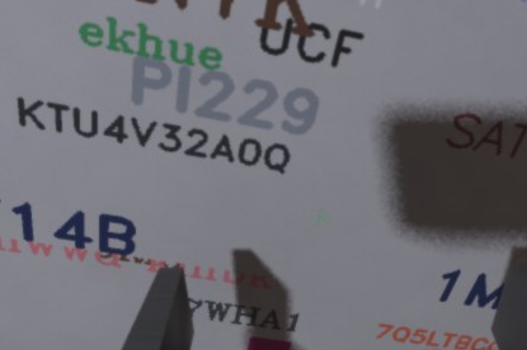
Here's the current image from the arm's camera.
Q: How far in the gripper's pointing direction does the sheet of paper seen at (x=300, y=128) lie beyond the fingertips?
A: The fingertips would draw level with the sheet of paper seen at (x=300, y=128) after a forward move of 2.5 centimeters.
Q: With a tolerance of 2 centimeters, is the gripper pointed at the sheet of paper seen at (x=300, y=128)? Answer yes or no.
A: no
